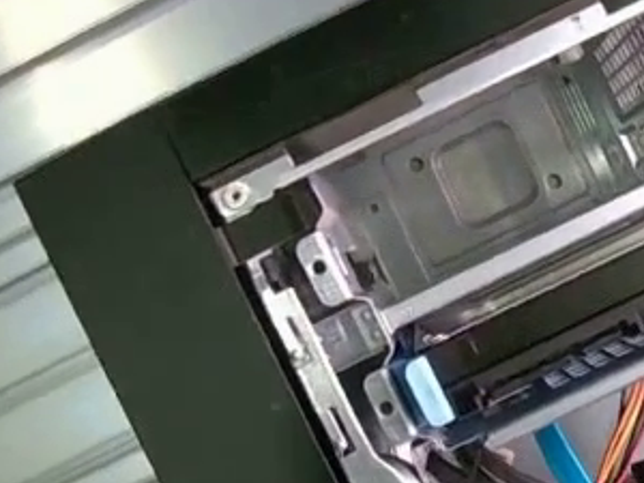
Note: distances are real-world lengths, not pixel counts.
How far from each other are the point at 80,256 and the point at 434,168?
194mm

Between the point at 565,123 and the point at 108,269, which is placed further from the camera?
the point at 565,123

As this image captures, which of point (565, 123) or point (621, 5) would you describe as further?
point (565, 123)

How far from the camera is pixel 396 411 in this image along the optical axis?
198 mm

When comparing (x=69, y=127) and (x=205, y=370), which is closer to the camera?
(x=205, y=370)

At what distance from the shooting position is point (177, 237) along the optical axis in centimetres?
18.9

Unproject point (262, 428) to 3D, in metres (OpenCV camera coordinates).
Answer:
(-0.013, 0.041, 0.187)

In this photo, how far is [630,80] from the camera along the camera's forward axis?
30.5cm

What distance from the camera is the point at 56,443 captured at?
0.377 m

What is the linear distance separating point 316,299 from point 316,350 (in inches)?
0.69

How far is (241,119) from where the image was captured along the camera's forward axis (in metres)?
0.187

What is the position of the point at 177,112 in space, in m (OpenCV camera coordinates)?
(-0.031, -0.028, 0.189)

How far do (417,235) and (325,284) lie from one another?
160 mm

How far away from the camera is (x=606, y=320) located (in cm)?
19.8

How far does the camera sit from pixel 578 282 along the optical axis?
0.199 m

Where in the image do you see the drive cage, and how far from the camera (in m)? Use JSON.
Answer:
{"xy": [471, 179], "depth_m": 0.354}

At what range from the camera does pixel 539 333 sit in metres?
0.200

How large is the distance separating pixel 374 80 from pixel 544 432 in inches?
4.82
